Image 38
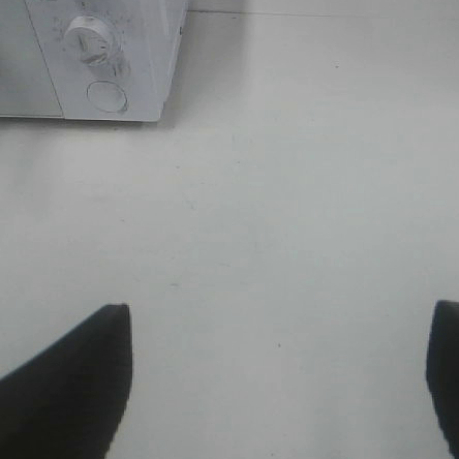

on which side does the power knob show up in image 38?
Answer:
left
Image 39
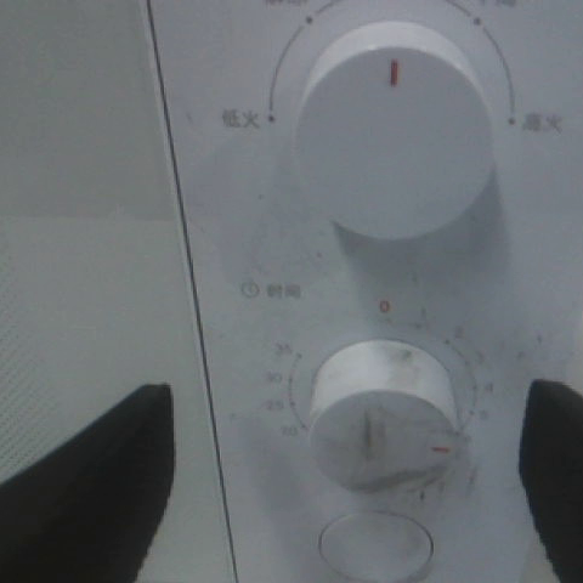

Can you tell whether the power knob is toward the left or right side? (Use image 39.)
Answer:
right
